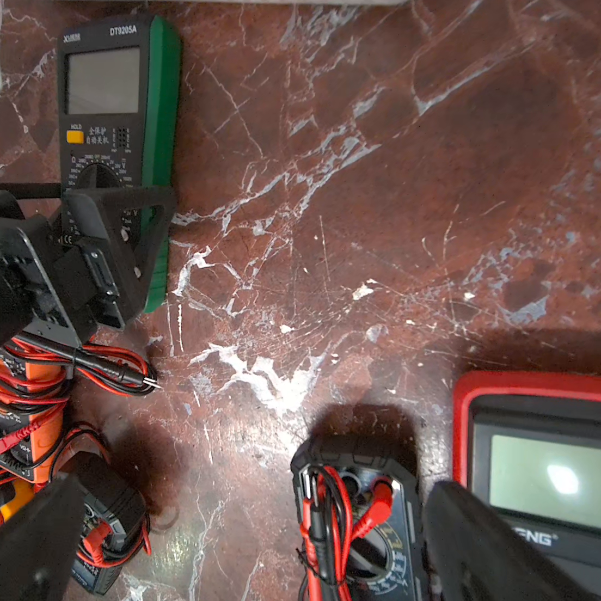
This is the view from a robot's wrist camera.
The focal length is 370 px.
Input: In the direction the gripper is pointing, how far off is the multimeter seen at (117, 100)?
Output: 188 mm
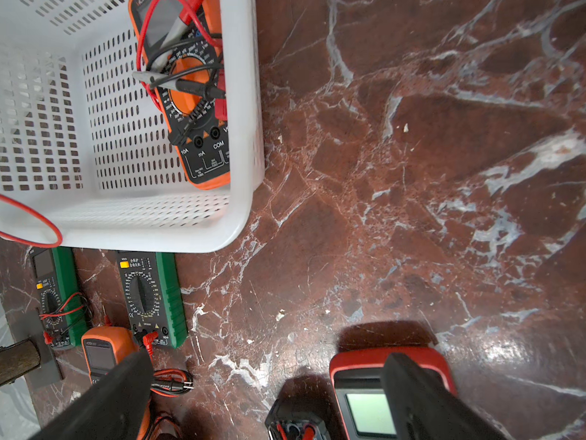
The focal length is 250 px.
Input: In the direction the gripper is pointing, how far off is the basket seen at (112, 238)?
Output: 101 mm
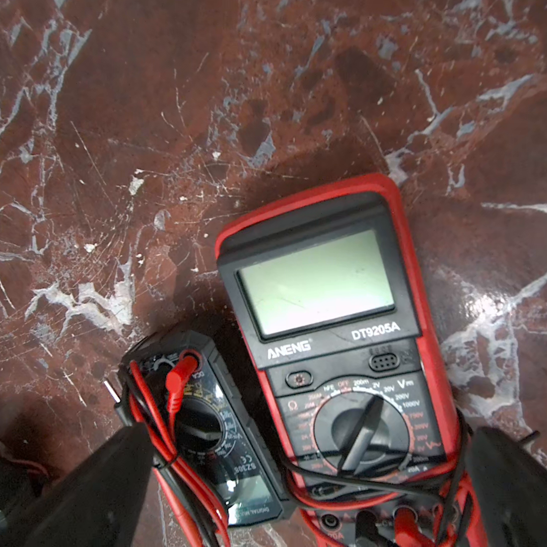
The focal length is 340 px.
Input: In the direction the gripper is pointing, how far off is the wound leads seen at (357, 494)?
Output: 34 mm
